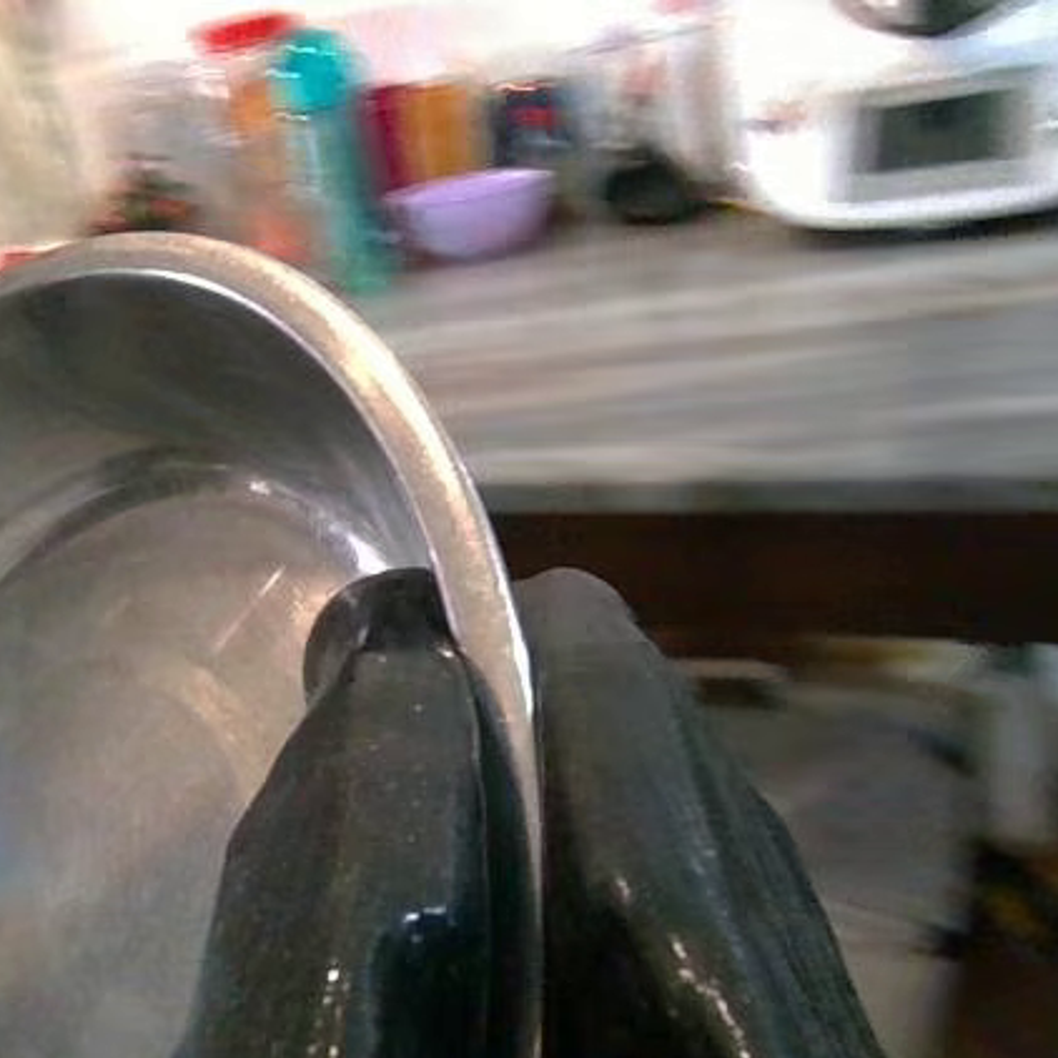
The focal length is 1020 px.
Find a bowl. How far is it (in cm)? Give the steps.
Pixel: (480, 214)
Edge pixels: (401, 230), (551, 200)
Size in pixels = √((551 − 401)² + (230 − 200)²) = 153 px
Actual size ≈ 13.5 cm
Depth = focal length × actual size ÷ size in pixels = 1020 × 13.5 ÷ 153 = 90.0 cm
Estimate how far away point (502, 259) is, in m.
0.879
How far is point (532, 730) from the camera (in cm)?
7.2
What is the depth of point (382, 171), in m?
0.982
